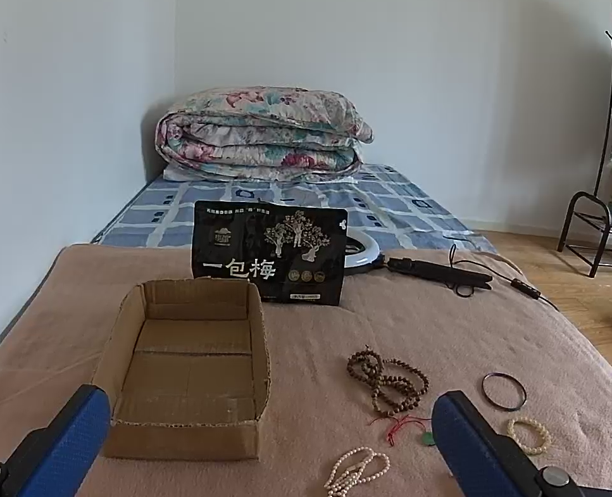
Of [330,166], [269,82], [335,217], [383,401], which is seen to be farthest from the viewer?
[269,82]

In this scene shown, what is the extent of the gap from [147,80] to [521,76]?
6.065ft

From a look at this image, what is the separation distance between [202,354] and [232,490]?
7.85 inches

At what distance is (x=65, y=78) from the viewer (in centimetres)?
61.9

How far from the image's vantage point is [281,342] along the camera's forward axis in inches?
20.31

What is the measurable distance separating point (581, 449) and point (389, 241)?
648mm

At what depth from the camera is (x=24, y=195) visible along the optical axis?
0.524 meters

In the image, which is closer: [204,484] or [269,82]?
[204,484]

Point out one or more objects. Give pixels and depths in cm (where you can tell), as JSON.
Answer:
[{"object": "black printed bag", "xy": [269, 261], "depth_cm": 59.7}, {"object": "empty cardboard box", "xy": [190, 381], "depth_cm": 42.1}, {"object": "dark bangle", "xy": [504, 390]}, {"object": "cream bead bracelet", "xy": [528, 435]}, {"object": "white pearl strand", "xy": [354, 473]}, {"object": "folded quilt", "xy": [266, 140], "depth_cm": 130.3}]

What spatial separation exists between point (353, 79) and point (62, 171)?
4.620 feet

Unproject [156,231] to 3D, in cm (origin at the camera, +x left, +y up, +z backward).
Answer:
(35.0, 4.4, -86.9)

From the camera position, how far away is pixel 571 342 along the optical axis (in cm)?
55.6

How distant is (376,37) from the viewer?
1.630m

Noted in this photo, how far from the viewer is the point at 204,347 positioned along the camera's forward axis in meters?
0.481

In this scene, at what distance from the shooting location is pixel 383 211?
113.4 cm

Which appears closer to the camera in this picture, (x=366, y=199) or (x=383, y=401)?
(x=383, y=401)

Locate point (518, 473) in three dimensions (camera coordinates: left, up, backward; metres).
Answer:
(-0.051, -0.050, -0.070)

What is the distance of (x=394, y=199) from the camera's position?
4.274 feet
